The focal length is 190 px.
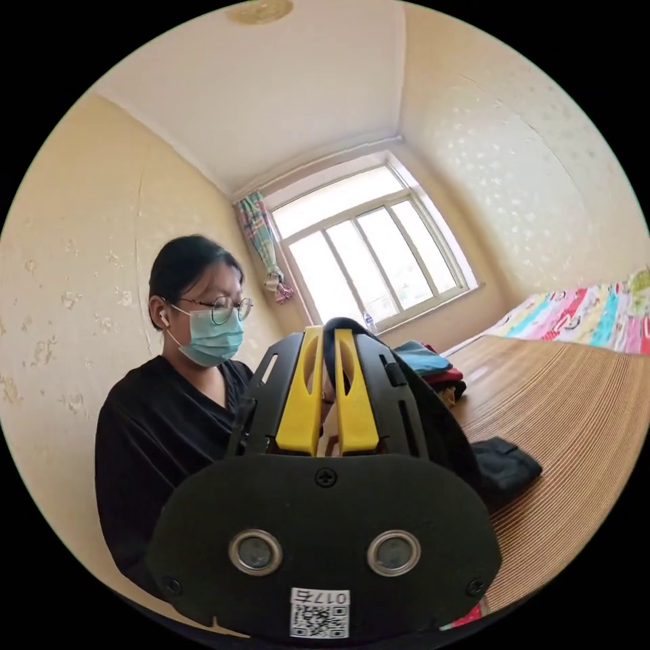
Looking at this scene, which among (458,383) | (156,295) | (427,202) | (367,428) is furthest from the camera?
(427,202)

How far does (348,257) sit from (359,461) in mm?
2092

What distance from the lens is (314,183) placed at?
76.37 inches

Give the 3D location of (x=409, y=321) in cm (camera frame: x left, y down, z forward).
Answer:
(-79.5, -10.5, 167.7)

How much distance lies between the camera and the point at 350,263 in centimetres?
194.0

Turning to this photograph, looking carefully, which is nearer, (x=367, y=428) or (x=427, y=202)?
(x=367, y=428)

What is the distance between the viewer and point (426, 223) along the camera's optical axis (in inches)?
71.47

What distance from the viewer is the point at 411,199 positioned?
1.820 meters

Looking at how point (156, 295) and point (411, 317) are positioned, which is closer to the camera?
point (156, 295)

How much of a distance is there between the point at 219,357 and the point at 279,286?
5.406 ft

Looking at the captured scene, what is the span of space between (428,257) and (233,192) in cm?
248.1

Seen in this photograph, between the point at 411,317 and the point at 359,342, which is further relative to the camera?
the point at 411,317

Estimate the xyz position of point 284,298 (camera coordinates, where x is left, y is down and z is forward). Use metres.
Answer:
(0.405, -0.340, 1.842)

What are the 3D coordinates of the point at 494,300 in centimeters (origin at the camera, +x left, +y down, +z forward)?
(-170.6, -32.3, 144.1)

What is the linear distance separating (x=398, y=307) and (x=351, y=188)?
1606 millimetres

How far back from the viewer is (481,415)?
509 millimetres

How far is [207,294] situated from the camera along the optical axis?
27.5cm

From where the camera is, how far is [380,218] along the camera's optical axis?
1.901m

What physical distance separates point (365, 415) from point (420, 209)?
254.6cm

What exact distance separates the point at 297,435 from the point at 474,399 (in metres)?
0.876

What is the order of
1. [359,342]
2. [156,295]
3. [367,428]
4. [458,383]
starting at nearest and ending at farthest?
[367,428]
[359,342]
[156,295]
[458,383]

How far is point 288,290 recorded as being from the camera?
184.4 centimetres

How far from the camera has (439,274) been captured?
1.798 metres
